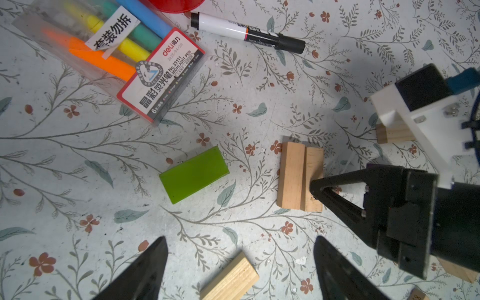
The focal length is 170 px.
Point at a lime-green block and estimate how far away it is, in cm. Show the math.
Location: (193, 173)
Edge pixels: (165, 189), (224, 160)
Size in pixels = sqrt((224 - 165)^2 + (189 - 160)^2) = 66 px
Actual size ≈ 6.0 cm
Depth = focal length * actual size / size in pixels = 170 * 6.0 / 66 = 15.5 cm
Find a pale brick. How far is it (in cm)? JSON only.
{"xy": [230, 279], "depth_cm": 17.9}
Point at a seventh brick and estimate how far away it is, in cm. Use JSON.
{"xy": [393, 134], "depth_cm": 25.0}
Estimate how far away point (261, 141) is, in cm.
21.3
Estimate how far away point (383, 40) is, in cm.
27.7
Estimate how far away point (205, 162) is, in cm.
16.6
